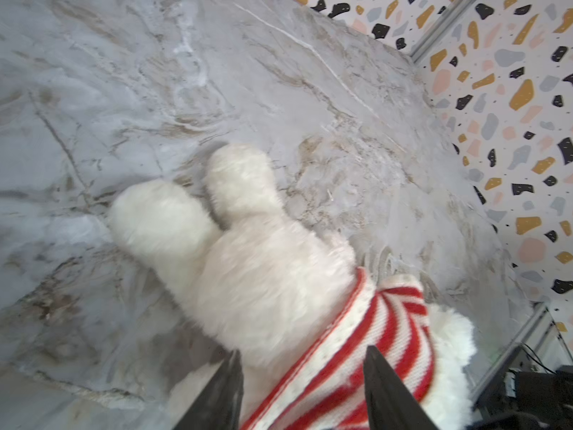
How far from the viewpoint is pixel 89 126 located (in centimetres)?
23.3

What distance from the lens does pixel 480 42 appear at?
24.34 inches

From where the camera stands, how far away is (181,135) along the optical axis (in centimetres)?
26.9

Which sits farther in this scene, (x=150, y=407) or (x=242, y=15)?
(x=242, y=15)

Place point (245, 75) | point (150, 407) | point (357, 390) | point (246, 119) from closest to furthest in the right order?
point (357, 390) < point (150, 407) < point (246, 119) < point (245, 75)

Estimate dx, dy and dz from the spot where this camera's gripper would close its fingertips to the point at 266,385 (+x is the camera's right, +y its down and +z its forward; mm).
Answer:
(-17, 42, 52)

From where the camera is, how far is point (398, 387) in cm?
6.7

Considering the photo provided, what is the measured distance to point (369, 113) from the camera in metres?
0.47

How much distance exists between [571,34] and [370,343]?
78.8 centimetres

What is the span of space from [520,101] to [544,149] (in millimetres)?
123

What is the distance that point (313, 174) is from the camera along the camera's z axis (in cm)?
33.8

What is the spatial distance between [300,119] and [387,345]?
1.017ft

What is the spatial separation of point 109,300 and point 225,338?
102mm

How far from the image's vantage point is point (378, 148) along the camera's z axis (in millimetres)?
442

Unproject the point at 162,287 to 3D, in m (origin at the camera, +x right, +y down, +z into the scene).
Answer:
(-0.103, 0.057, 0.208)

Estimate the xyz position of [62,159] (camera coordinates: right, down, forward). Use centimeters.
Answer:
(-18.2, -4.2, 21.4)

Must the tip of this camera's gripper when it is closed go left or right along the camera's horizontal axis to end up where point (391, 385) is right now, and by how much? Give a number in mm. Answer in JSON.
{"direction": "right", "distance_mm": 26}

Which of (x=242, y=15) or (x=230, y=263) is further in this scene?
(x=242, y=15)

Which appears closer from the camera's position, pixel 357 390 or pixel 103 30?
pixel 357 390

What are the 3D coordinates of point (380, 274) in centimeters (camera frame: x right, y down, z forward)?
(13.3, 7.9, 32.6)

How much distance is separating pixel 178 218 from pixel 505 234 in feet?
2.57

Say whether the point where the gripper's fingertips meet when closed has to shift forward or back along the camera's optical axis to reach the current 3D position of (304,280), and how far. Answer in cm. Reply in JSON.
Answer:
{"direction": "forward", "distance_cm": 6.9}

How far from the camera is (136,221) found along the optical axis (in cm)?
18.5

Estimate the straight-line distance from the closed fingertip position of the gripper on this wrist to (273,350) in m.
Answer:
0.06

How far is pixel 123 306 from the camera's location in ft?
0.63

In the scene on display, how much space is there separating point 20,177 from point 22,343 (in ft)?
0.37

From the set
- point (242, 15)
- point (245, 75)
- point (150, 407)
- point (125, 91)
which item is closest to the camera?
point (150, 407)
